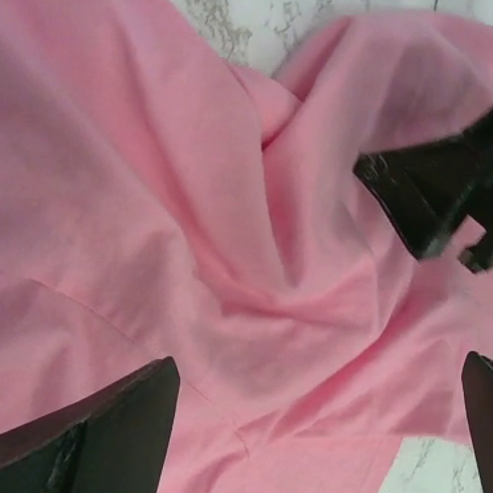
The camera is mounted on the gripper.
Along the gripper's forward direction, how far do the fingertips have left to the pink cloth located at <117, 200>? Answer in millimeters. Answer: About 91mm
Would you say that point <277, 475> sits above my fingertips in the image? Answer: No
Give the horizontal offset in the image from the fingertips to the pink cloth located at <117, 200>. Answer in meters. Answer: Left by 0.085m
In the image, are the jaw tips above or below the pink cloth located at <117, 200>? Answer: Below
